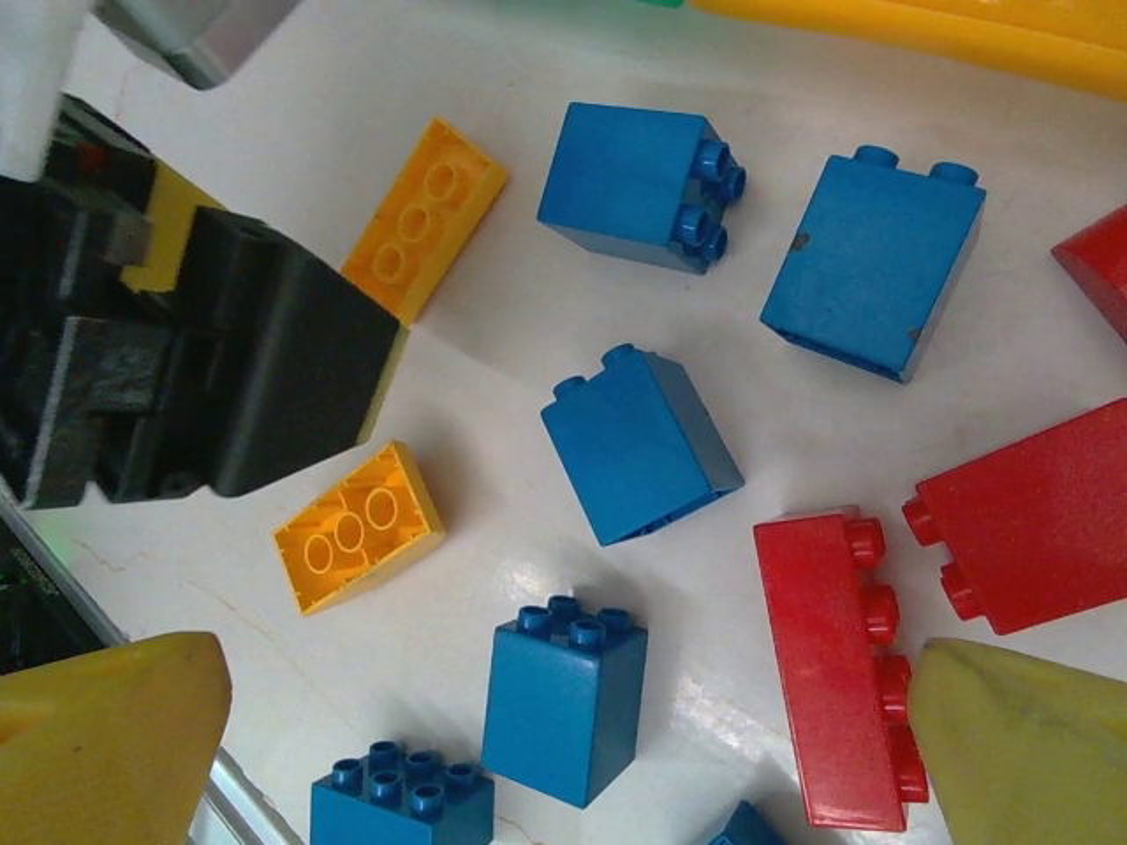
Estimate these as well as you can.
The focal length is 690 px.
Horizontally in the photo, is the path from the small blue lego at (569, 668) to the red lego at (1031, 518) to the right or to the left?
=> right
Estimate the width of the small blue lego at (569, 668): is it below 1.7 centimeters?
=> no
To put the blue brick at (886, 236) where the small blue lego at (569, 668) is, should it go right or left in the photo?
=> left
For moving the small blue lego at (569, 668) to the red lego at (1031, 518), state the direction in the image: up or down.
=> up
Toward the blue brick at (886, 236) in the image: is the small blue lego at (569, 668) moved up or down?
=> up
